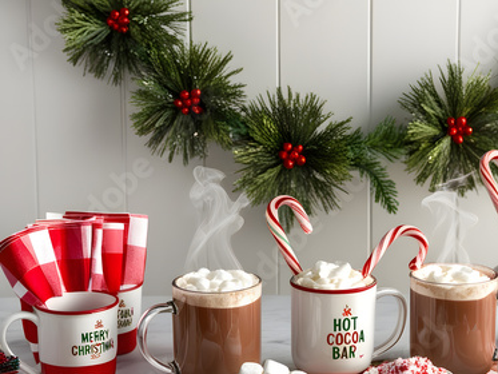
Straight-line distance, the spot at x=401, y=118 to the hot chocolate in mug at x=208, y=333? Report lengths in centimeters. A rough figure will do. 72 centimeters.
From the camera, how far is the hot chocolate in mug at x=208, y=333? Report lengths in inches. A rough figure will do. 58 inches.
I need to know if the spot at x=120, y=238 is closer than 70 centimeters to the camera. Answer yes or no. No.
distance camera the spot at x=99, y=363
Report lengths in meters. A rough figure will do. 1.47 meters.
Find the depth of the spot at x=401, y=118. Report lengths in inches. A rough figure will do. 81 inches.
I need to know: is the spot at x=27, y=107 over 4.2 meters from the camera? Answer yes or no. No.
